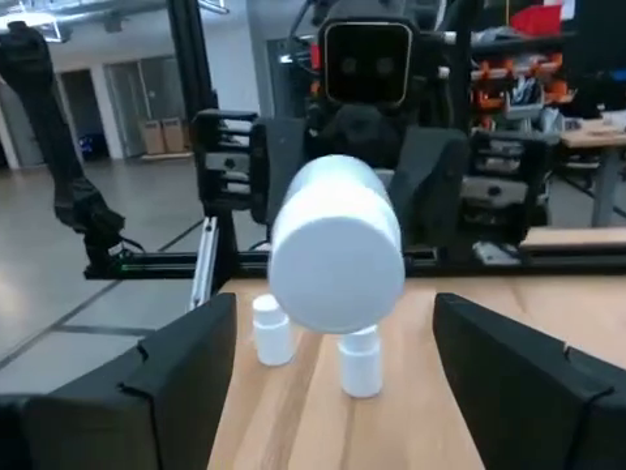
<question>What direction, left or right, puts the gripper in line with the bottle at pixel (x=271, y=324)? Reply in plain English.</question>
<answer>The bottle at pixel (x=271, y=324) lies to the gripper's left.</answer>
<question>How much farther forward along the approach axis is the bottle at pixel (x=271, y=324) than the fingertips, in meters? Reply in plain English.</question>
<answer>The fingertips would draw even with the bottle at pixel (x=271, y=324) after a forward move of 0.290m.</answer>
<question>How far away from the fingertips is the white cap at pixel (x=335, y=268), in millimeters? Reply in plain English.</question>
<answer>Measured at the fingertips, my distance to the white cap at pixel (x=335, y=268) is 16mm.</answer>
